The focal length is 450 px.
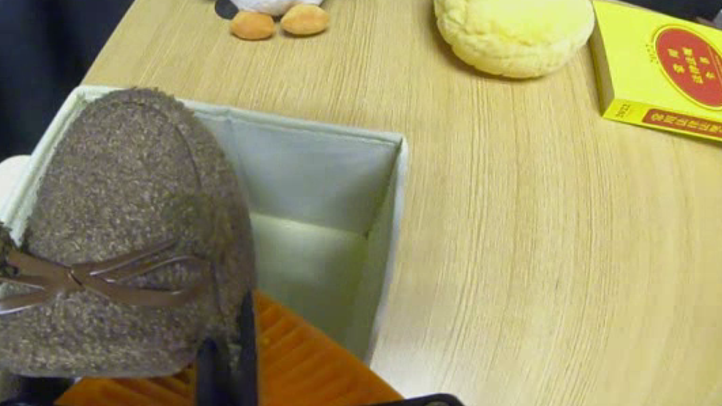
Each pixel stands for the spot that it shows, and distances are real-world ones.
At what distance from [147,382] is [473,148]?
14.62 inches

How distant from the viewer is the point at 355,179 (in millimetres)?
256

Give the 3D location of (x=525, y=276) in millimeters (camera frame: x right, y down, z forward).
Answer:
(146, 77, 370)

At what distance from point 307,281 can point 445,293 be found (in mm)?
114

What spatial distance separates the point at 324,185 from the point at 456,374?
0.699 feet

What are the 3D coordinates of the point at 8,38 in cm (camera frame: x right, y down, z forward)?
(-62.5, -32.3, 56.6)

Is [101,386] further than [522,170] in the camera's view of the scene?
No

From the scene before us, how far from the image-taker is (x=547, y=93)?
441 mm

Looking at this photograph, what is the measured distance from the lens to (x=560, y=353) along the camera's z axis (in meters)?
0.343

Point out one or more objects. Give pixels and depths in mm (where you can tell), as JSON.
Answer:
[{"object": "wooden table", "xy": [571, 288], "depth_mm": 366}, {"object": "red circle", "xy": [676, 74]}, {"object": "brown fuzzy shoe", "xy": [129, 235], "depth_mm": 123}, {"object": "brown bow", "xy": [89, 277]}, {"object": "open storage box", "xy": [358, 228]}]

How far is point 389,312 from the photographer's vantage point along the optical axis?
0.353 metres

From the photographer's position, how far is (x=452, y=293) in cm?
36.2

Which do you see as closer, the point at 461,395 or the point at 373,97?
the point at 461,395

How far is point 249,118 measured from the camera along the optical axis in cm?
21.3

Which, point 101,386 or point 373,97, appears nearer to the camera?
point 101,386

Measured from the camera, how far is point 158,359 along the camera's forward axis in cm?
10.2

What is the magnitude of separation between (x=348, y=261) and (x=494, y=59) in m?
0.253

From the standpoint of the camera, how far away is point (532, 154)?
1.357 feet
